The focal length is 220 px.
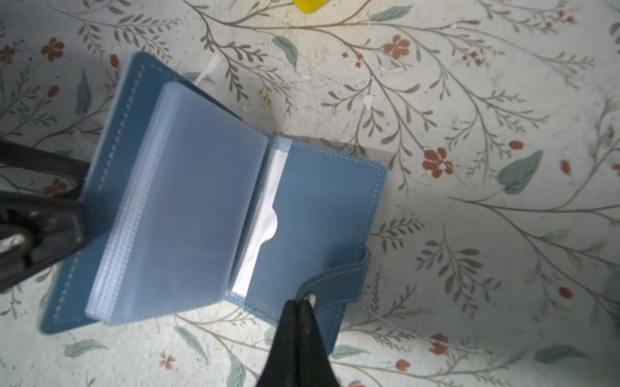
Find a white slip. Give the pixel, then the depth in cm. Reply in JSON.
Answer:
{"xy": [268, 214], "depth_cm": 13.2}

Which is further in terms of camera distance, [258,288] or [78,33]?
[78,33]

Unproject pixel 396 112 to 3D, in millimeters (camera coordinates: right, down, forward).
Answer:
(62, -47, 141)

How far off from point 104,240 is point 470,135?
195mm

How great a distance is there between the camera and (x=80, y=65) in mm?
154

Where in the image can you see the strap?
(338,276)

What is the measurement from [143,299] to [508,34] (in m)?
0.244

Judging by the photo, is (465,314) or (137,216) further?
(465,314)

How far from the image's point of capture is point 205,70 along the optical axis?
0.149m

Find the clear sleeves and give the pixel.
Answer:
[188, 201]

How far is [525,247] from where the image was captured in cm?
13.2

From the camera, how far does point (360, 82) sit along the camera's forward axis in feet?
0.469

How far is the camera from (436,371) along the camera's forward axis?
5.16 inches

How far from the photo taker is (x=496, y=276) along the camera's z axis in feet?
0.434

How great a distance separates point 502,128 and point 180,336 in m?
0.240

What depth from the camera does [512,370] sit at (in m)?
0.129

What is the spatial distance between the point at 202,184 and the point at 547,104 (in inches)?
8.21

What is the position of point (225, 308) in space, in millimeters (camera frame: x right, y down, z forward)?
(-48, 71, 140)

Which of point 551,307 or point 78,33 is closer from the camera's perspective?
point 551,307

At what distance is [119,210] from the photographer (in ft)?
0.268
